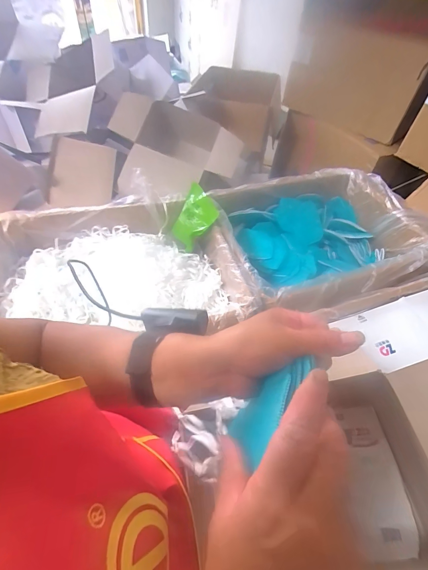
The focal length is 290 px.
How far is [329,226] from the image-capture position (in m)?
1.019

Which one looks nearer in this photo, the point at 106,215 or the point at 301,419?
the point at 301,419

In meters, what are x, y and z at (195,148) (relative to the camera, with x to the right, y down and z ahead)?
(-0.081, -0.602, 1.271)

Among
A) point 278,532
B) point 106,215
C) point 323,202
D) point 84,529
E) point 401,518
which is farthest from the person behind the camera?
point 323,202

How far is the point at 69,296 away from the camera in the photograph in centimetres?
67.6

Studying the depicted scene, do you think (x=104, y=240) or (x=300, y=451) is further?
(x=104, y=240)

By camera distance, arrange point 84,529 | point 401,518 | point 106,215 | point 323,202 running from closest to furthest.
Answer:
point 84,529 → point 401,518 → point 106,215 → point 323,202

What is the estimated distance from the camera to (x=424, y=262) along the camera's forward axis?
76.8 cm

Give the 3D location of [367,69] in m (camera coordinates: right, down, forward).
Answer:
(0.605, -0.852, 1.137)

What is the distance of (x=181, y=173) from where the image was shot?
110.7cm

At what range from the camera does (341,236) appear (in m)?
1.011

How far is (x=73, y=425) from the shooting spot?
20.4 centimetres

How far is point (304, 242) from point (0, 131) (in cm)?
126.7

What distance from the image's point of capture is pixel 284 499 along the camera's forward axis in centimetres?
14.6

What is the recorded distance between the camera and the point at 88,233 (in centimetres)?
82.3

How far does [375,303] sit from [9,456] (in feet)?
2.286

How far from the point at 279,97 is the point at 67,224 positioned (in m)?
1.175

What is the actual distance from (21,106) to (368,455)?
1.526 meters

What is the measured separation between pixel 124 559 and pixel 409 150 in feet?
4.542

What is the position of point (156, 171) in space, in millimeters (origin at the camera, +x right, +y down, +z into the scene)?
(-223, -442, 1126)

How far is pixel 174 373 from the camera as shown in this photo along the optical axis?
252mm

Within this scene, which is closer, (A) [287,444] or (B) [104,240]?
(A) [287,444]

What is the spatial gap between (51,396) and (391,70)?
4.961ft
